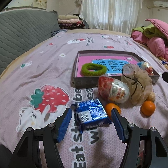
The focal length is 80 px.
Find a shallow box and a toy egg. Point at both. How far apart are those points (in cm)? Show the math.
Shallow box: pixel (85, 82), depth ≈ 20.6 cm
Toy egg: pixel (114, 89), depth ≈ 15.6 cm
Offset in the image plane ≈ 6.4 cm
Depth offset = 20.6 − 15.6 = 5.0 cm
Total distance = √(offset in the image plane² + depth offset²) = √(6.4² + 5.0²) = 8.1 cm
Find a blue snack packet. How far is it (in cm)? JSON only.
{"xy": [92, 113], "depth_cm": 14.5}
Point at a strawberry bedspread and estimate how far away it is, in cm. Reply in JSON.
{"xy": [28, 80], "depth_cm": 22.7}
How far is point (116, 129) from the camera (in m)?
0.08
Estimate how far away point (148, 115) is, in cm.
15.4
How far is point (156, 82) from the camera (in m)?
0.24
